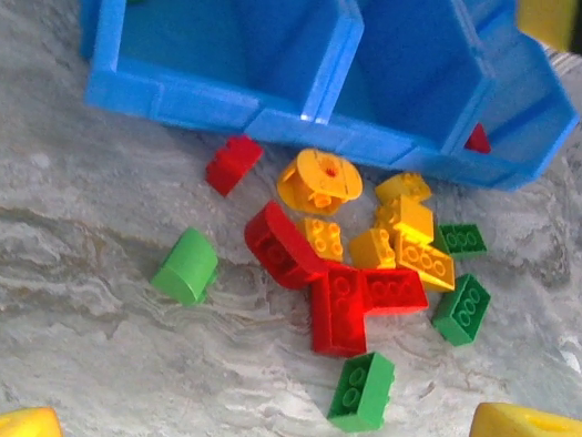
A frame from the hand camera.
Query: To slide the green brick seen at (459,241) horizontally in the image until it touches the green lego seen at (360,398), which way does the green brick seen at (459,241) move, left or right?
Result: Left
Query: Would pushing the green lego seen at (360,398) to the left, as seen from the camera, move it toward the green brick seen at (459,241)?
Result: No
Query: Of the green brick seen at (459,241) and the green lego seen at (360,398), is the green lego seen at (360,398) the one that isn't nearer the camera?
Result: No
Query: A gripper starting at the camera moves straight at a fixed speed. Which of the green brick seen at (459,241) or the green lego seen at (360,398) takes less time to reach?
Result: The green lego
